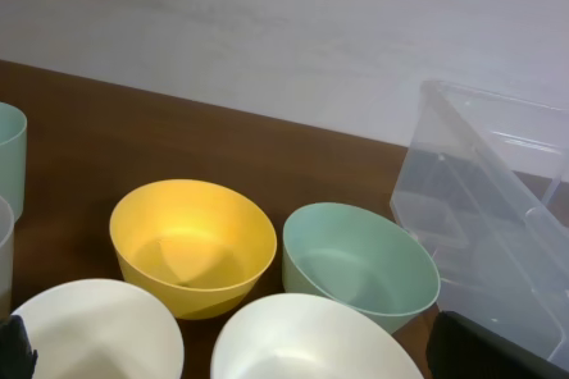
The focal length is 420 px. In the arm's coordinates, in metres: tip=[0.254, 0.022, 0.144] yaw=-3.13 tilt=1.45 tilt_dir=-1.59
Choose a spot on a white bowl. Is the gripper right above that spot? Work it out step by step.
White bowl: at (317, 368)
Spot straight below the gripper: below the picture
Offset right in the picture ≈ 0.085 m
Offset up in the picture ≈ 0.100 m
Picture right, in the arm's axes = (cos(yaw), sin(yaw)) = (cos(-3.13), sin(-3.13)) = (-1.000, -0.012)
Picture up, in the arm's axes = (-sin(yaw), cos(yaw)) = (0.012, -1.000)
Move = offset right × picture right + offset up × picture up = 0.085 × (-1.000, -0.012) + 0.100 × (0.012, -1.000) = (-0.084, -0.101) m
Goal = tip + move = (0.254, 0.022) + (-0.084, -0.101) = (0.170, -0.079) m
Distance to move = √((-0.084)² + (-0.101)²) = 0.131 m
Lined up (within 0.02 m)? 0.131 ≥ 0.02, so no
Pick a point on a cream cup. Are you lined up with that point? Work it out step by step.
Cream cup: at (96, 355)
Spot straight below the gripper: below the picture
Offset right in the picture ≈ -0.048 m
Offset up in the picture ≈ 0.072 m
Picture right, in the arm's axes = (cos(yaw), sin(yaw)) = (cos(-3.13), sin(-3.13)) = (-1.000, -0.012)
Picture up, in the arm's axes = (-sin(yaw), cos(yaw)) = (0.012, -1.000)
Move = offset right × picture right + offset up × picture up = -0.048 × (-1.000, -0.012) + 0.072 × (0.012, -1.000) = (0.049, -0.071) m
Goal = tip + move = (0.254, 0.022) + (0.049, -0.071) = (0.303, -0.049) m
Distance to move = √(0.049² + (-0.071)²) = 0.086 m
Lined up (within 0.02 m)? 0.086 ≥ 0.02, so no
